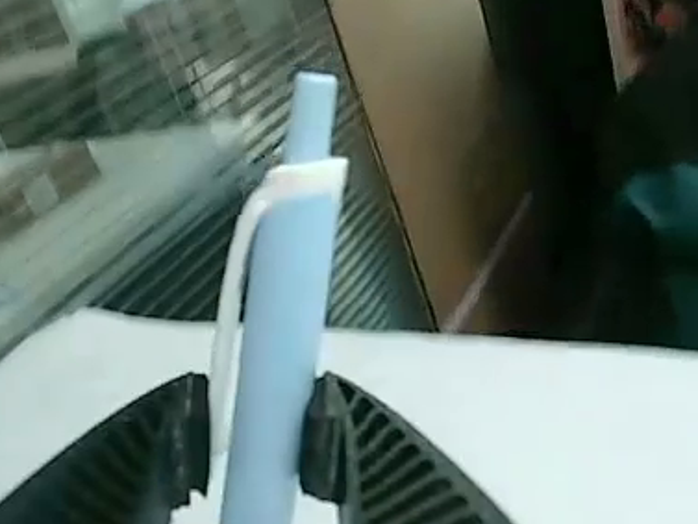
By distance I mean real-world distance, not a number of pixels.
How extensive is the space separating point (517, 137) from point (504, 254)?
0.205m

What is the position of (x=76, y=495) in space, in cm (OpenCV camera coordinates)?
(-3.4, 2.9, 10.1)

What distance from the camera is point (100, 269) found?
803 millimetres

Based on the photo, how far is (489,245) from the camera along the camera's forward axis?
1.329 meters

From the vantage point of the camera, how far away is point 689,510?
1.360 ft

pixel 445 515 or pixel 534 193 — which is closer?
pixel 445 515

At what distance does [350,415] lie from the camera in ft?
0.417

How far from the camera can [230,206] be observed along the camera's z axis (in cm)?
94.7

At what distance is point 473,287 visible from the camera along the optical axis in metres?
1.287

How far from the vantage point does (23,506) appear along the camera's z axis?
0.098 meters

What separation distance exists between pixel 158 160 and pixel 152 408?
768mm

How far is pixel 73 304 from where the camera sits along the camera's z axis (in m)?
0.776

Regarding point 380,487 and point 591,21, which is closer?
point 380,487

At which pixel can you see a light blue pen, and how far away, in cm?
(267,384), 13.1 cm

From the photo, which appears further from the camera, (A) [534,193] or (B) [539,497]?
(A) [534,193]

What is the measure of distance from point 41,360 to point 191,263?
263mm

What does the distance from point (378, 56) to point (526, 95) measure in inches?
17.49

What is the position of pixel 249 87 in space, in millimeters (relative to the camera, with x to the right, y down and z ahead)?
(-116, -203, 969)
